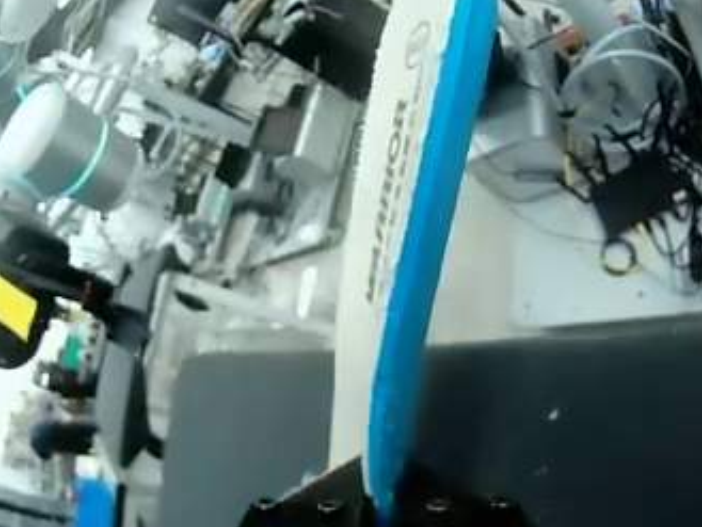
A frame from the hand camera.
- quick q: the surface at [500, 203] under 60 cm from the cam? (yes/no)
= no
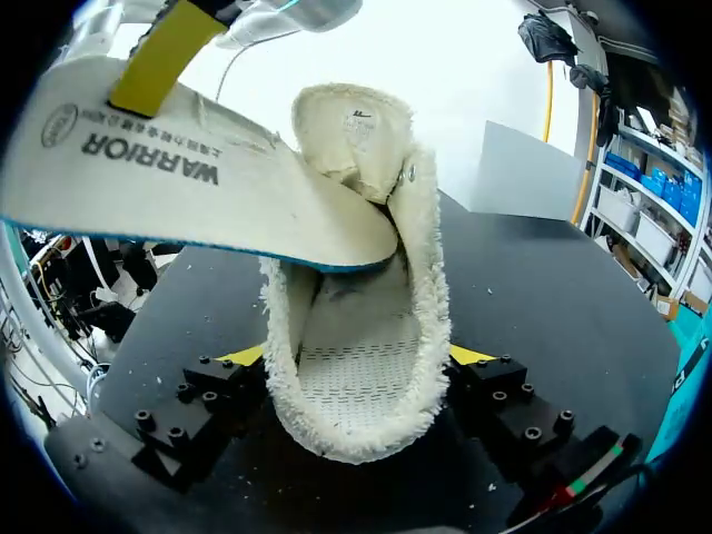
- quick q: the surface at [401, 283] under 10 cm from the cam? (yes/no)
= no
